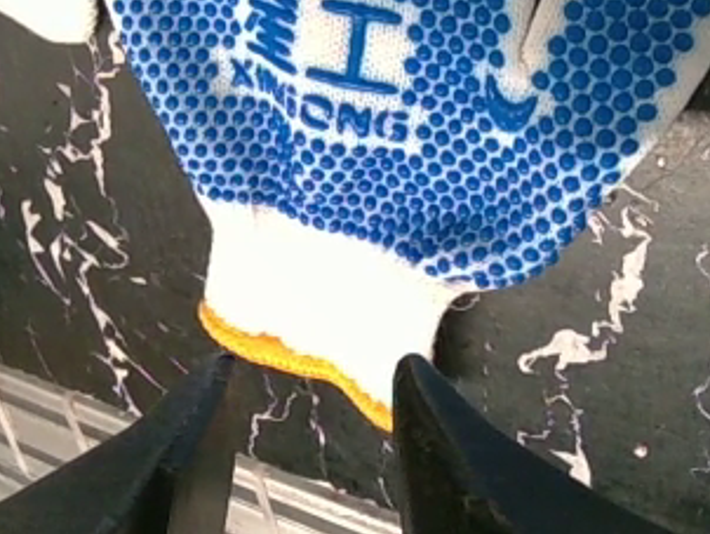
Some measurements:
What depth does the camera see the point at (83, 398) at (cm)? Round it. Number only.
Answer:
34
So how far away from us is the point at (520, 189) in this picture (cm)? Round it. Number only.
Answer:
18
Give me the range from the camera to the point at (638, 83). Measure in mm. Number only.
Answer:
160
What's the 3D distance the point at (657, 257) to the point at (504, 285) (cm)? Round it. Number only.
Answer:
3
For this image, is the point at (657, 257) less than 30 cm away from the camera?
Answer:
yes
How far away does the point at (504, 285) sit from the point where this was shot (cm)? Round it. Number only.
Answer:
20
